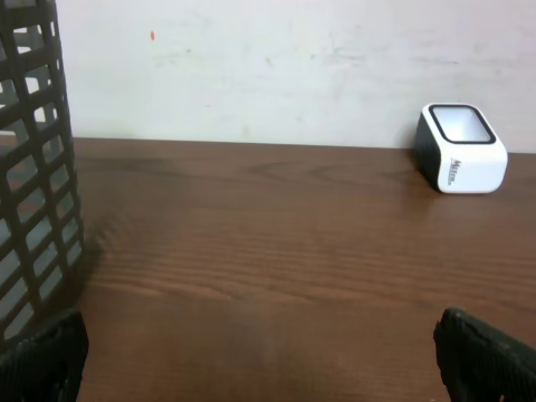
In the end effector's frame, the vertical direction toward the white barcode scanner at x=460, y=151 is down.
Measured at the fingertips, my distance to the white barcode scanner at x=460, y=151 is 44 cm.
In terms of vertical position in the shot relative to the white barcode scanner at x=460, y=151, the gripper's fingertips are further down.
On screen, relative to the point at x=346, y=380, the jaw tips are higher.
